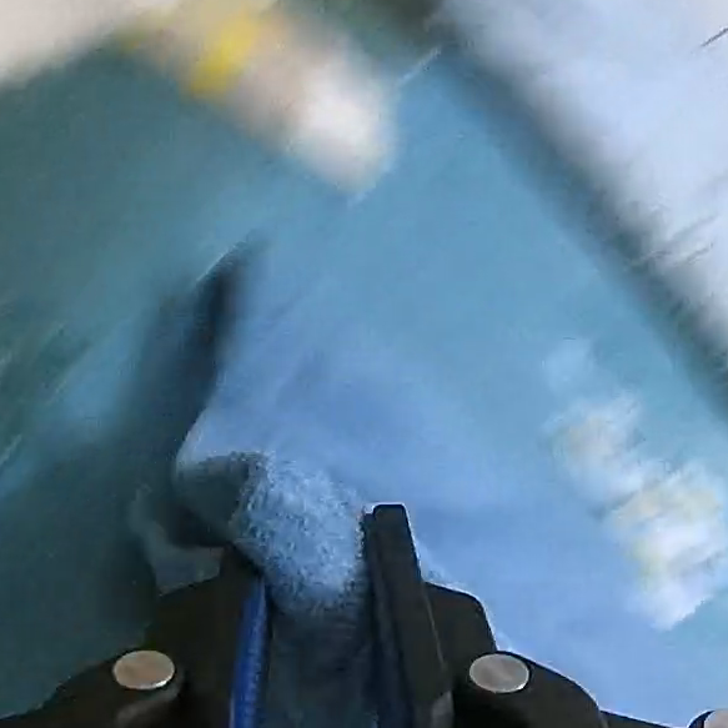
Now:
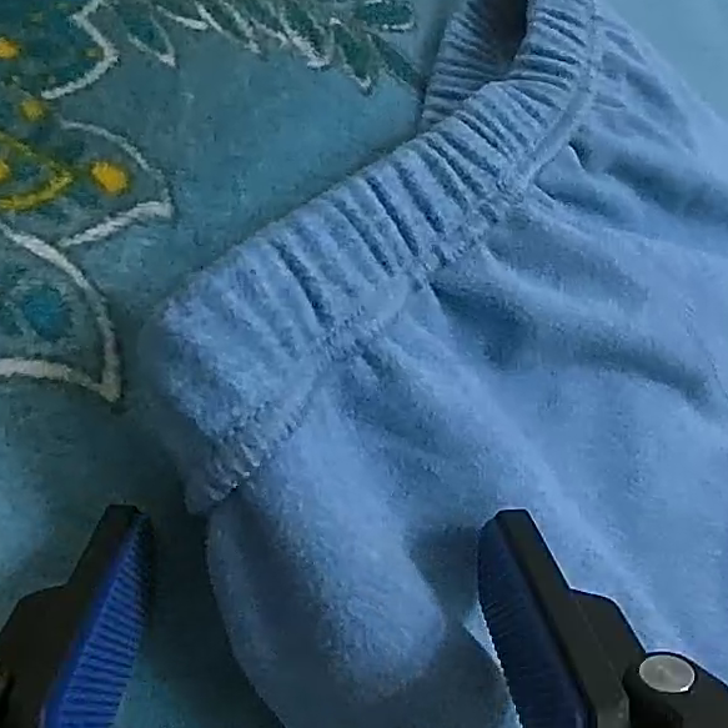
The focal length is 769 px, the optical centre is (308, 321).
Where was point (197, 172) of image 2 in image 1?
out of view
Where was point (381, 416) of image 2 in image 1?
out of view
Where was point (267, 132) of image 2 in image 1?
out of view
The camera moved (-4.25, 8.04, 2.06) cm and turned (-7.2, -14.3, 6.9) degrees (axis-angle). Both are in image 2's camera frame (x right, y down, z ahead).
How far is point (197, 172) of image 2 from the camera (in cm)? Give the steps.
In image 1: out of view, so can't triangulate
Estimated depth ~ 16.0 cm
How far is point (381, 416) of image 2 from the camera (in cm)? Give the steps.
In image 1: out of view, so can't triangulate
Estimated depth ~ 12.5 cm
